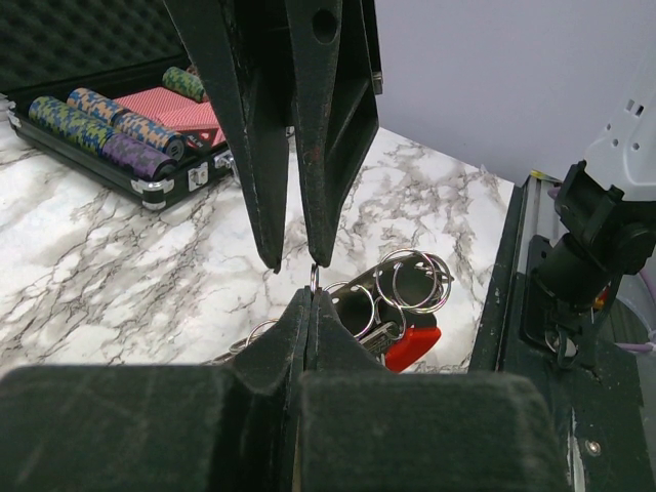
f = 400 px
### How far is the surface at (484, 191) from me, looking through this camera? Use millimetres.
Roughly 604 millimetres from the viewpoint.

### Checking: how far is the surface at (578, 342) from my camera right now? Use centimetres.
The surface at (578, 342) sits about 38.7 centimetres away.

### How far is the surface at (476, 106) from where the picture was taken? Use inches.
Maybe 25.8 inches.

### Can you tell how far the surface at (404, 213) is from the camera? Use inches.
Its depth is about 19.9 inches.

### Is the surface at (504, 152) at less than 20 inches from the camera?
no

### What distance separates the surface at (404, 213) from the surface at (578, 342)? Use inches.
The distance is about 9.2 inches.

